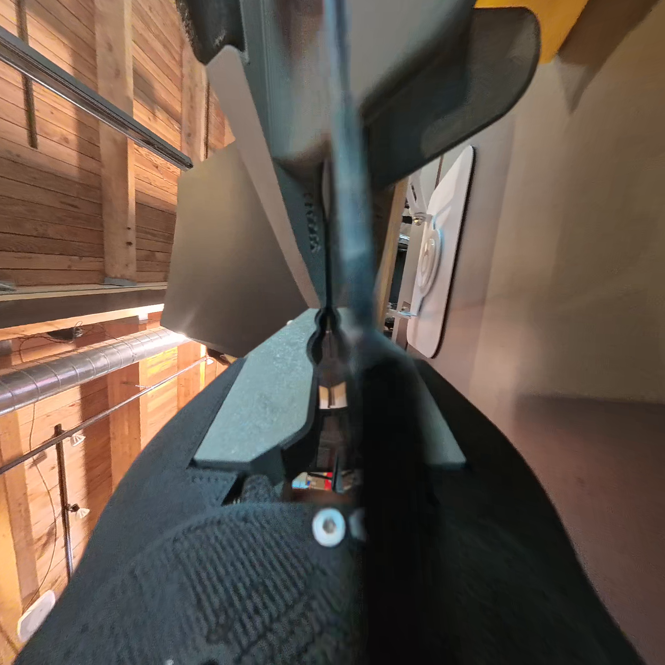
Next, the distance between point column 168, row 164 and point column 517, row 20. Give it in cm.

~462.0 cm

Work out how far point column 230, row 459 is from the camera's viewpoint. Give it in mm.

~64 mm

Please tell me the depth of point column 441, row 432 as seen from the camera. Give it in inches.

~2.8 in

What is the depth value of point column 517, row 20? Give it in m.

~0.063 m

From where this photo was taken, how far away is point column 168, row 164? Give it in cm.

~358.0 cm

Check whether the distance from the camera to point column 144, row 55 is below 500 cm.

yep

